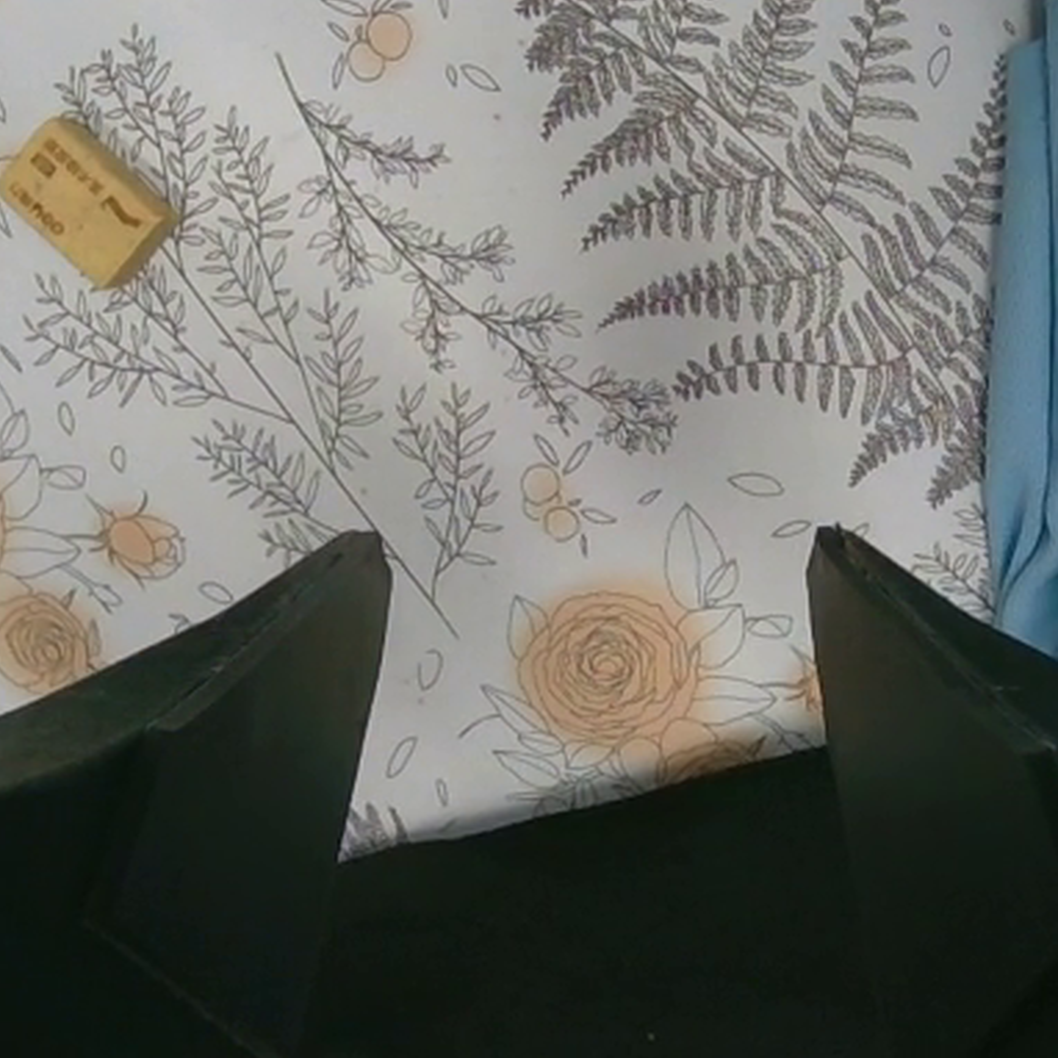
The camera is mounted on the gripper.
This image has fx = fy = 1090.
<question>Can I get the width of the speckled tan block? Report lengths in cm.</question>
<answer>2.3 cm</answer>
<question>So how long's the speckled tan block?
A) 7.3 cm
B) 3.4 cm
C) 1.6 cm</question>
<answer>B</answer>
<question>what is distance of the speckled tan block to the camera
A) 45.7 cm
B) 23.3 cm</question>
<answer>B</answer>
